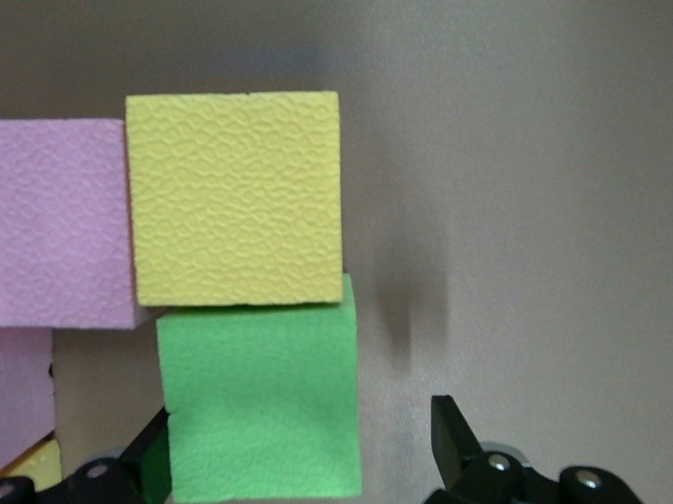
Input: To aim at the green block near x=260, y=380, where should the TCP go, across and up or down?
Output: 0 inches to the left, 1 inch up
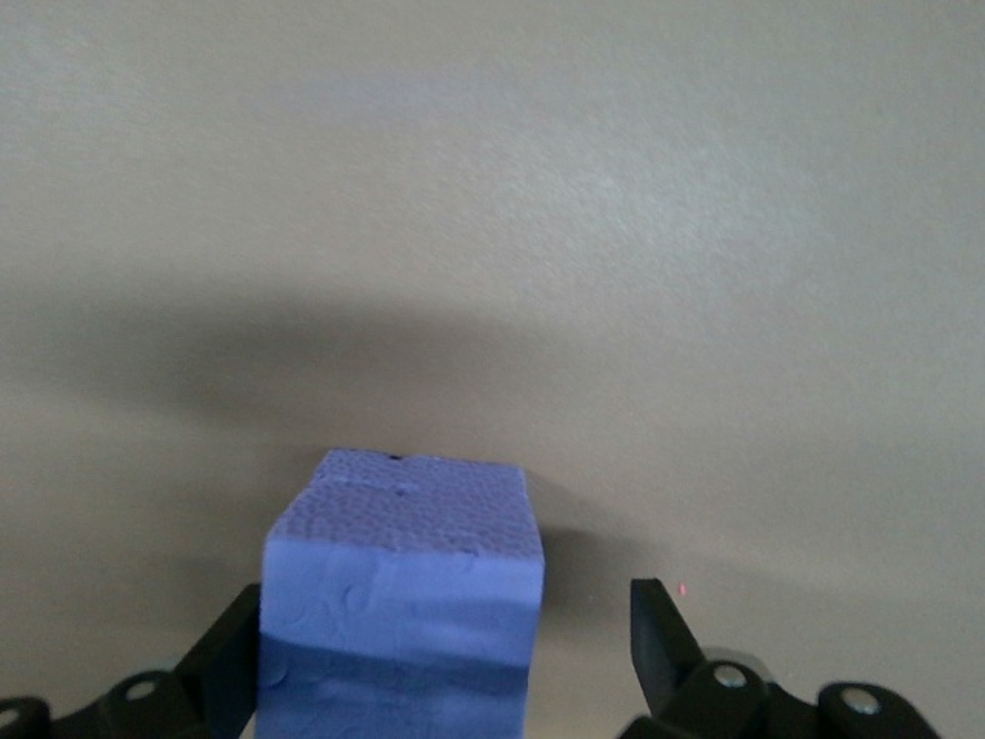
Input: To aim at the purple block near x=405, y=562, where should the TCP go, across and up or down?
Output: 0 inches to the left, 1 inch up
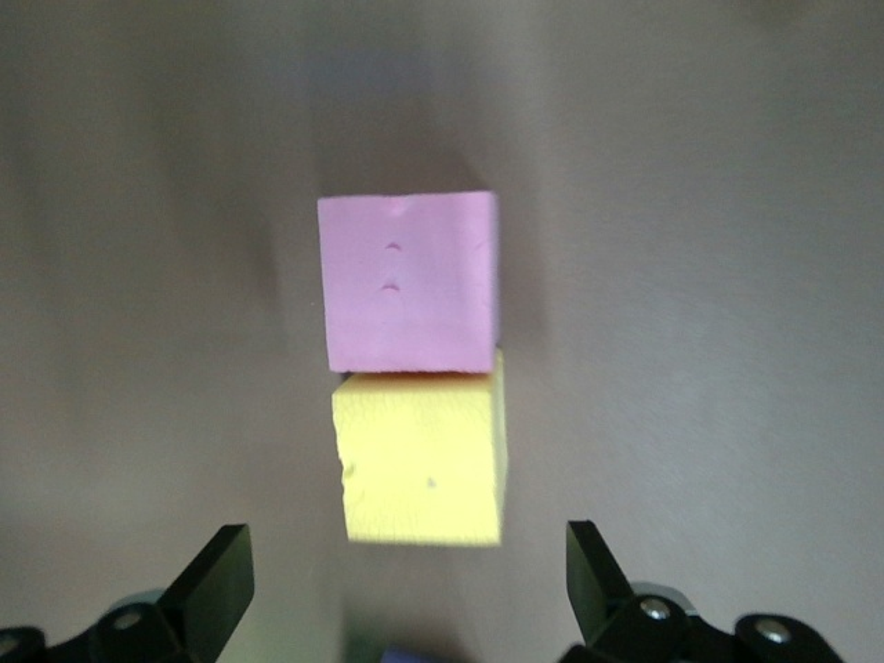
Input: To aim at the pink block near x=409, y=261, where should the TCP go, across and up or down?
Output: 0 inches to the left, 3 inches up
